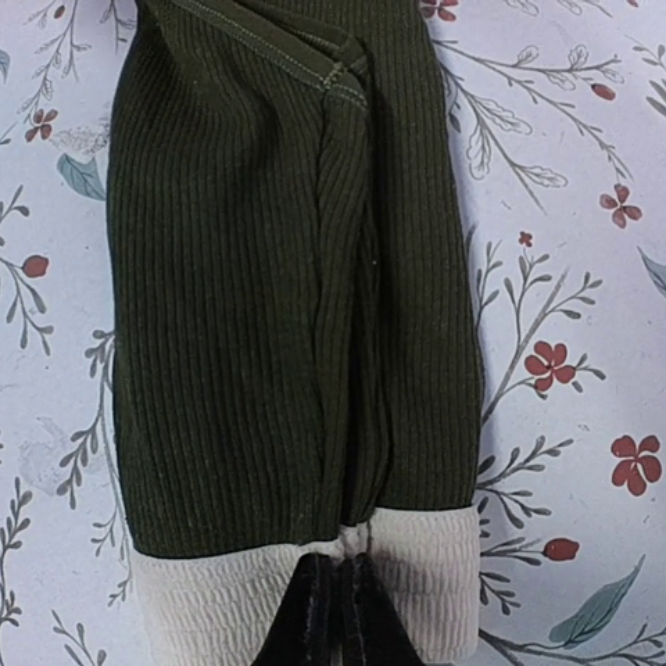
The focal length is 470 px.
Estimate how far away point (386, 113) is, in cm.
11.1
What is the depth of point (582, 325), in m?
0.11
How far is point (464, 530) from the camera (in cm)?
9.4
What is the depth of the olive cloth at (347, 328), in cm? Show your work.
Physical size ≈ 8.1 cm
Edges: (117, 336), (472, 324)
Apparent size = √((472 - 117)² + (336 - 324)²) = 355 px
Distance from the camera = focal length × physical size / apparent size = 470 × 8.1 / 355 = 10.7 cm
